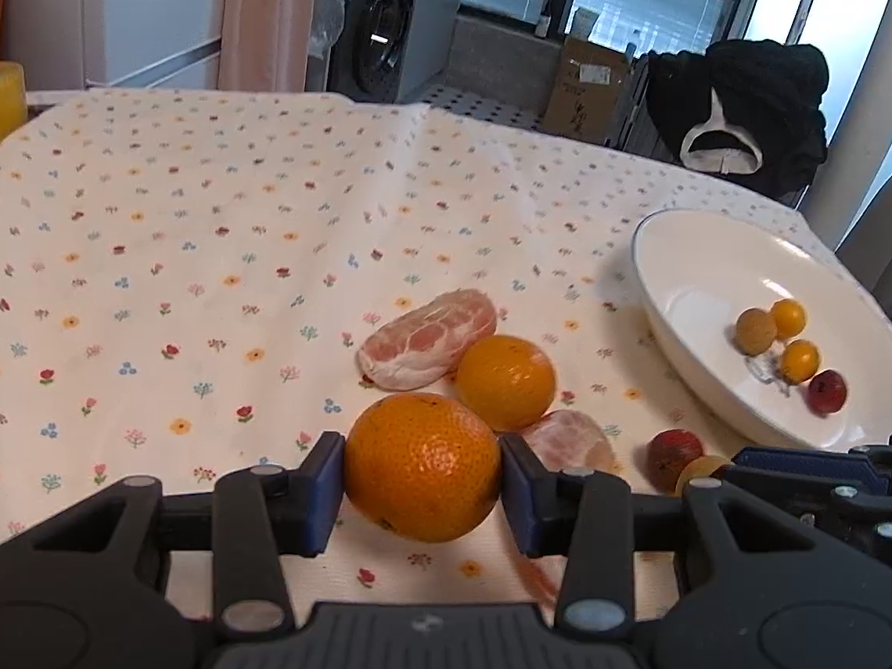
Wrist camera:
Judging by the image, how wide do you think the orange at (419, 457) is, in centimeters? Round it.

Around 4 centimeters across.

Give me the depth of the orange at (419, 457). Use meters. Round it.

The orange at (419, 457) sits about 0.13 meters away.

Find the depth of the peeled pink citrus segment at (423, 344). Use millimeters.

232 millimeters or so.

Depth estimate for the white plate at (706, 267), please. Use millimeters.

It's 336 millimeters away.

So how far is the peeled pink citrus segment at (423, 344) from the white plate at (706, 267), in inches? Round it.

roughly 8 inches

